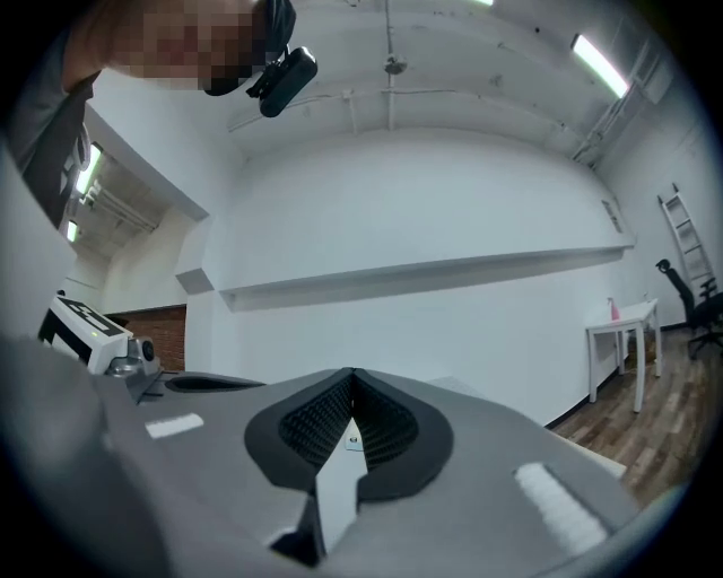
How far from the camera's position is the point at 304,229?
1.199 meters

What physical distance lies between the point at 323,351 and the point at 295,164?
176.7cm

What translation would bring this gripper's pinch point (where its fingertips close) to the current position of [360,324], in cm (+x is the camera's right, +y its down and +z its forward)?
(1.8, 20.2, 103.7)

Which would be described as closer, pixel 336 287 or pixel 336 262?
pixel 336 262

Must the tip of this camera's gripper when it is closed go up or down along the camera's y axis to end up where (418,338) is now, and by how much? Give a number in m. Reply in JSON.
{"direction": "down", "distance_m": 0.286}

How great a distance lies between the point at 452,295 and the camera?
43.65 inches

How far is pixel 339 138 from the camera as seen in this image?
1479 millimetres

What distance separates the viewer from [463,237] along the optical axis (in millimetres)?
1035

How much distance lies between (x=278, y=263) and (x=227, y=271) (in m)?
0.512

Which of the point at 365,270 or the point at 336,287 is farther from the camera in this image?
the point at 336,287

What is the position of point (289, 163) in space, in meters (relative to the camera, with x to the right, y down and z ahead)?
(-0.719, -1.288, 1.456)

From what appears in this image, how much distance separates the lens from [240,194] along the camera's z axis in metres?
1.438

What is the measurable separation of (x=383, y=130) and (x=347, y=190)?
3.348 feet

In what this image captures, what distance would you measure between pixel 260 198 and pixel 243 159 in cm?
87.1

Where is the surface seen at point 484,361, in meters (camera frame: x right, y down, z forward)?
(0.859, 0.514, 0.961)

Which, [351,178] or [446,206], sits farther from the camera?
[351,178]

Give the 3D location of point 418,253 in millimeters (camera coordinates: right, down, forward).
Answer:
(380, -218, 1046)

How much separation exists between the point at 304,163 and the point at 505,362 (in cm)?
242.7

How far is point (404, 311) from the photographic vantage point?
1.128 metres

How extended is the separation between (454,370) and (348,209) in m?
1.366

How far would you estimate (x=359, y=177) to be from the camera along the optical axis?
1276 millimetres

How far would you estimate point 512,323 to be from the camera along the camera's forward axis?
98.8 cm

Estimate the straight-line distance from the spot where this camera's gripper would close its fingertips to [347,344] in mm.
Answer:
1072

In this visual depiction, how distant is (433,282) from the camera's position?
115.0cm

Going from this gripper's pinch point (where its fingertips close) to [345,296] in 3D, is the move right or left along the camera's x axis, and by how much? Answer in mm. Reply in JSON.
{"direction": "left", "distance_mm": 95}
